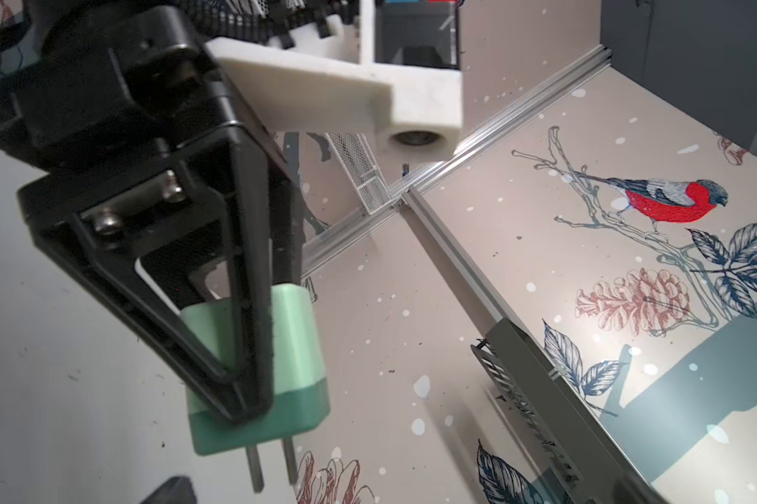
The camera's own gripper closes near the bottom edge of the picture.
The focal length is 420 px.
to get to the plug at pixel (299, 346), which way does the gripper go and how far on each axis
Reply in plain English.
1.3 inches left, 0.0 inches up and 1.9 inches forward, gripper frame.
